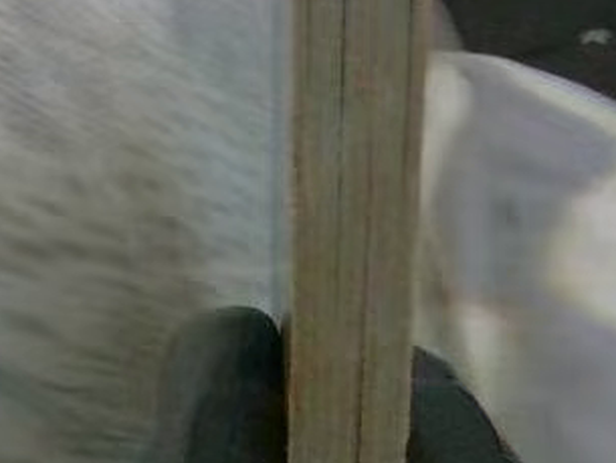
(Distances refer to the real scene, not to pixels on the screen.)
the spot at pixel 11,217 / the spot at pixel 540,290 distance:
31.6 cm.
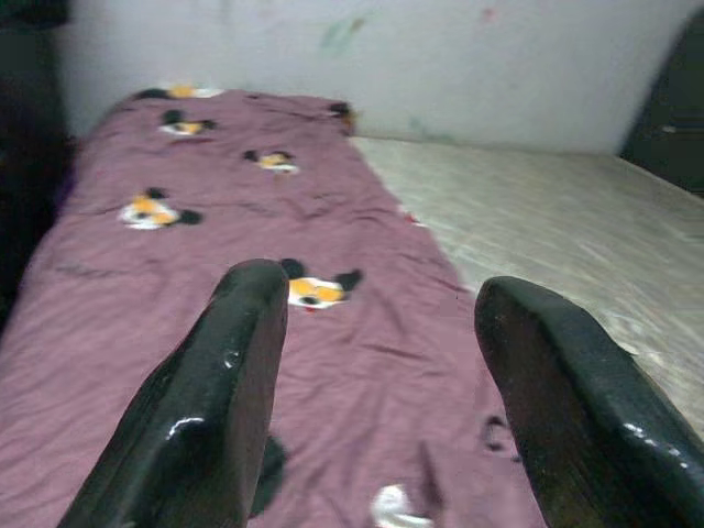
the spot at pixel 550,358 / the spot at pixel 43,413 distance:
52.8 cm.
